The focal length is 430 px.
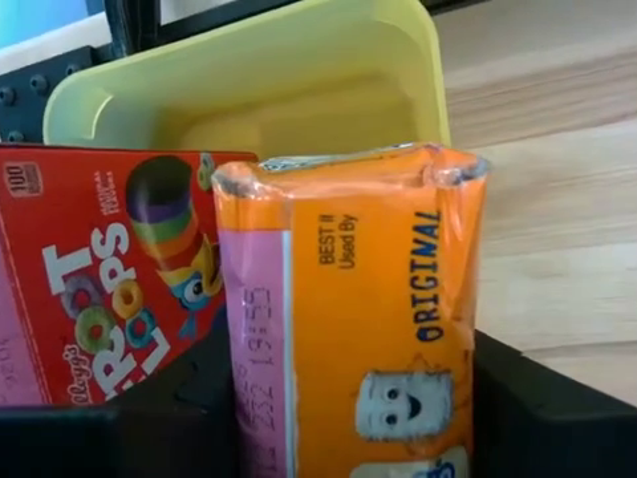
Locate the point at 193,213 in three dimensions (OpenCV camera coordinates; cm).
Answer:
(-3.9, -0.8, 13.1)

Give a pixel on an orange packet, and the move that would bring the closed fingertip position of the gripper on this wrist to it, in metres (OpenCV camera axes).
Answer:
(352,319), offset (-0.001, -0.009, -0.050)

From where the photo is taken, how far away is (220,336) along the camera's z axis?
82mm

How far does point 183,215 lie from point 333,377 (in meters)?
0.08

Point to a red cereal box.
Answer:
[43,278]

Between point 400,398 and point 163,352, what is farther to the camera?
point 163,352

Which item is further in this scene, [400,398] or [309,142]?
[309,142]

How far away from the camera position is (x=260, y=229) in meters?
0.06

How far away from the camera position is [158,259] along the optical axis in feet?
0.39

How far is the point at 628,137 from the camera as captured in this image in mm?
157

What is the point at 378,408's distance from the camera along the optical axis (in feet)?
0.20

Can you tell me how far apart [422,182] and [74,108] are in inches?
5.21

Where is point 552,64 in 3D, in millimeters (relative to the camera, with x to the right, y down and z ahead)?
(85, -63, 159)

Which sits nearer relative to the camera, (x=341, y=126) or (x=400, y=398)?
(x=400, y=398)

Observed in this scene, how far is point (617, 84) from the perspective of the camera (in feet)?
0.51

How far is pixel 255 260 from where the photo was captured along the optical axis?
0.06 meters

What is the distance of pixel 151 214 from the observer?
11.7 cm

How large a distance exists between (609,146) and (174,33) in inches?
6.81
